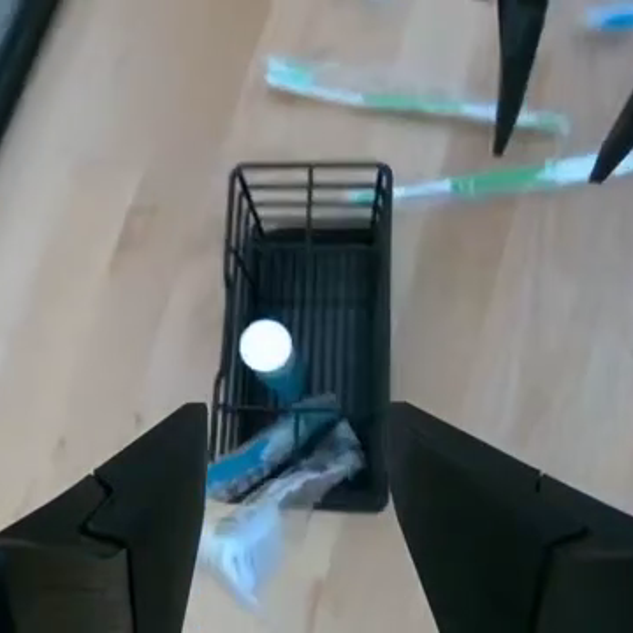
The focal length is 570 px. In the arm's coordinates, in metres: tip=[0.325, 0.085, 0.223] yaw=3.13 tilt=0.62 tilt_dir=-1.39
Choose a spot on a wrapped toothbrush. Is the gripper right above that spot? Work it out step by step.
Wrapped toothbrush: at (317, 472)
Going straight down, the gripper lands at: (311, 455)
Gap right in the image ≈ 0.003 m
Gap up in the image ≈ -0.009 m
Image right, in the arm's axes = (cos(yaw), sin(yaw)) = (cos(3.13), sin(3.13)) = (-1.000, 0.012)
Image up, in the arm's axes = (-sin(yaw), cos(yaw)) = (-0.012, -1.000)
Move = gap right × image right + gap up × image up = 0.003 × (-1.000, 0.012) + (-0.009) × (-0.012, -1.000) = (-0.003, 0.009) m
New position = tip + move = (0.325, 0.085) + (-0.003, 0.009) = (0.322, 0.094) m
Distance to move = √((-0.003)² + 0.009²) = 0.009 m
Lined up (within 0.02 m)? 0.009 < 0.02, so yes
